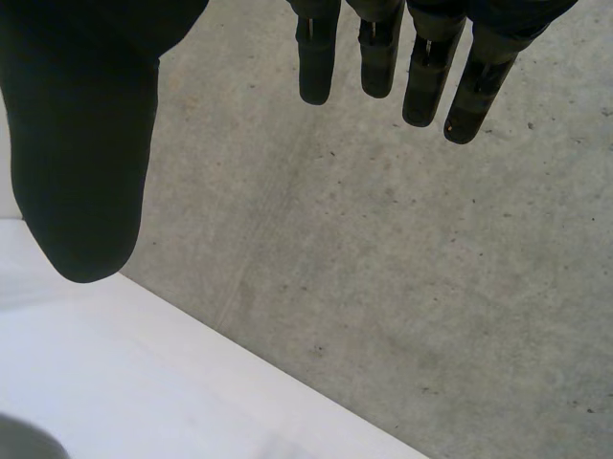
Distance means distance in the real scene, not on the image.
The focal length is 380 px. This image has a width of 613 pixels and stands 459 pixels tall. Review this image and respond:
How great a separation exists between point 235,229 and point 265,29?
40.9cm

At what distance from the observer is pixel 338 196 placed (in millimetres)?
714

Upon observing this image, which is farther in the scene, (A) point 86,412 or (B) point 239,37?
(B) point 239,37

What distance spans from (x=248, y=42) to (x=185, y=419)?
68.7cm

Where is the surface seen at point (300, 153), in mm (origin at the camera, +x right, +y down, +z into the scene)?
(-6, -142, 734)

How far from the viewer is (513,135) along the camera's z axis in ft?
2.070

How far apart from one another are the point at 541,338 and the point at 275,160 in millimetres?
566

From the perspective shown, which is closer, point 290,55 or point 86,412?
point 86,412

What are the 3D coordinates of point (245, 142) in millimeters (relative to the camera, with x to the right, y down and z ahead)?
(-116, -171, 765)

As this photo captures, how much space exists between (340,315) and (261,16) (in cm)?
61.1

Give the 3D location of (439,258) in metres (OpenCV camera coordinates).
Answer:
(0.240, 0.057, 0.665)

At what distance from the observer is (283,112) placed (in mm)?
742

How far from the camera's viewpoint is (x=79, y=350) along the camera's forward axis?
56.4 centimetres

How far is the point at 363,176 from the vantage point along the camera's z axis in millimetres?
701

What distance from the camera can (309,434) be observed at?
60.3 cm

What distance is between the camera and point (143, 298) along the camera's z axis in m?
0.786

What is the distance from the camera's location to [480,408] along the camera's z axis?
648 mm

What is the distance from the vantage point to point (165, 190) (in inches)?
32.18

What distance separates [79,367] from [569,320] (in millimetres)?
757

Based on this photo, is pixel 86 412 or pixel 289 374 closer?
pixel 86 412

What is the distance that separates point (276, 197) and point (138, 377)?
1.282ft
